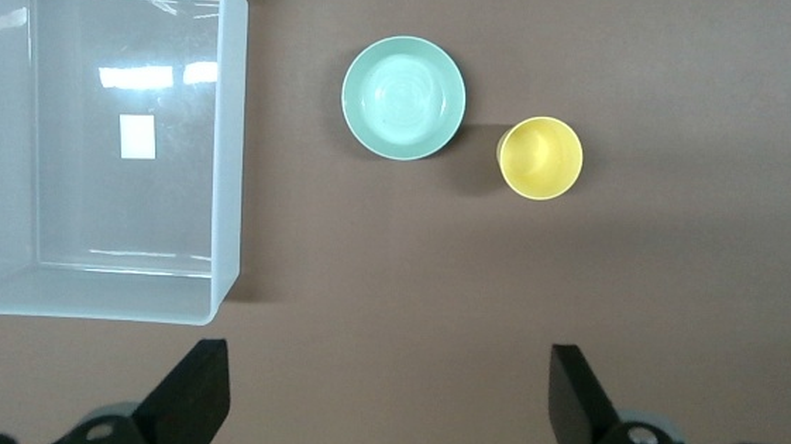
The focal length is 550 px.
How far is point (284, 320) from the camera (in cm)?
58.9
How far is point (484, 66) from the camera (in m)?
0.574
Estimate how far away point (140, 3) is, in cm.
55.4
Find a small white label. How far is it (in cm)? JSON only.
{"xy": [136, 127], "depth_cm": 56.6}
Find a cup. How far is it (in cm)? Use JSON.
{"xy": [540, 151], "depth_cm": 56.3}
